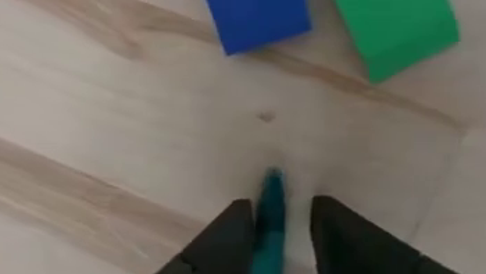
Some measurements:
Let me know the depth of the crayon. Round it.
10cm
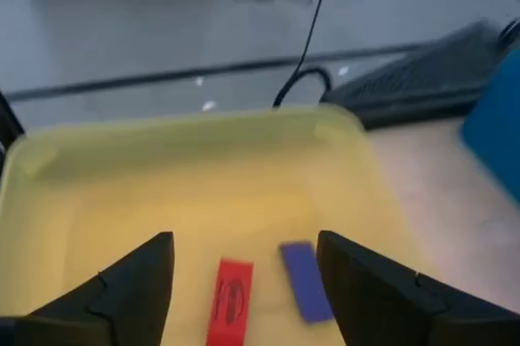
Let me know the depth of the blue eraser at [303, 281]. Round it.
20cm
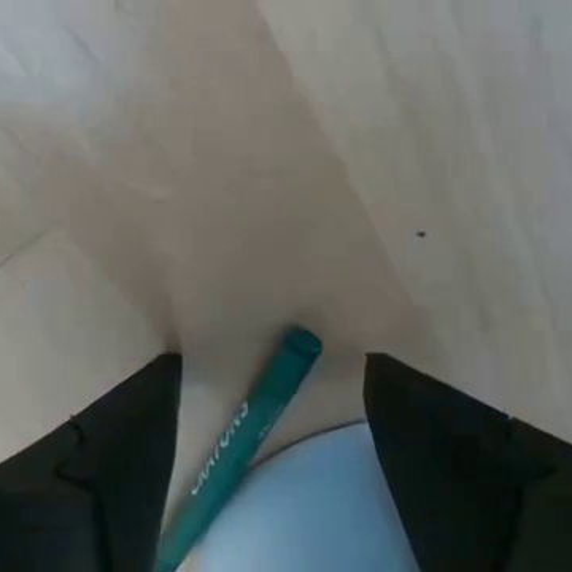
Let me know the depth of the green crayon at [247, 428]. Round it.
11cm
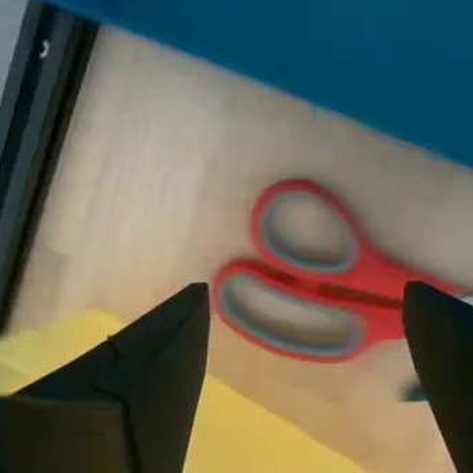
Let me know the depth of the red scissors at [315, 273]. Round it.
19cm
